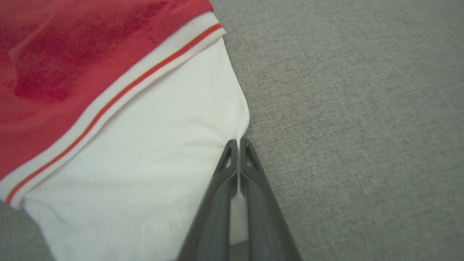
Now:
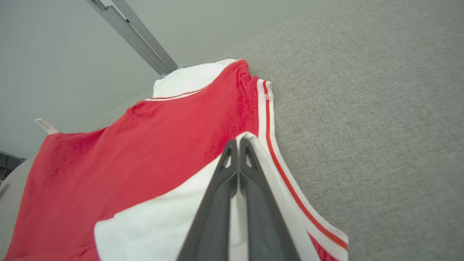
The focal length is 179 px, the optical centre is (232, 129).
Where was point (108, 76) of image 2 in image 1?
out of view
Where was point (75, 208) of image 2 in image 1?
out of view
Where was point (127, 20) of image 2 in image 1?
out of view
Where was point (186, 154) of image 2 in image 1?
out of view
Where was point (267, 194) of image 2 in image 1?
on the gripper
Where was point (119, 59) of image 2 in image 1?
out of view
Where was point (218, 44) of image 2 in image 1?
out of view
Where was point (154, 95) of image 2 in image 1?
out of view
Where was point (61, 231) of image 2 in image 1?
out of view
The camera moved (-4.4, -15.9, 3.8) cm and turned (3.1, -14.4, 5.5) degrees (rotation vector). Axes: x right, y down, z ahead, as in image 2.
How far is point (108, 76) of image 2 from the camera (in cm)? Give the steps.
In image 1: out of view, so can't triangulate
Depth by eye ≈ 59.1 cm
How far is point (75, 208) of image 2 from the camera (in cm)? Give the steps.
In image 1: out of view, so can't triangulate
Depth by eye ≈ 20.7 cm
